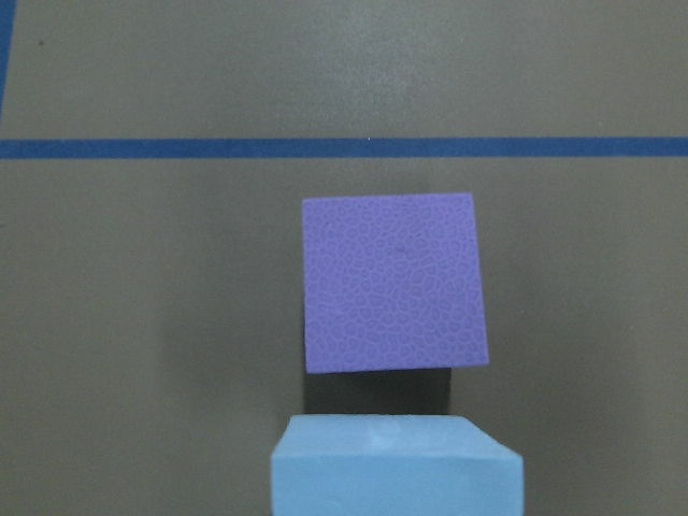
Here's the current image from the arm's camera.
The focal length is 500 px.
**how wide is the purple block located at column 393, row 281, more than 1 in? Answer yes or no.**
Yes

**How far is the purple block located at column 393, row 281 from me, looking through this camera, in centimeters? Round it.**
17 cm

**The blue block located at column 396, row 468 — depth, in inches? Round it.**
5 in

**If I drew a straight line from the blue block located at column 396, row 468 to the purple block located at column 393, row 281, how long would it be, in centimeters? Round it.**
6 cm

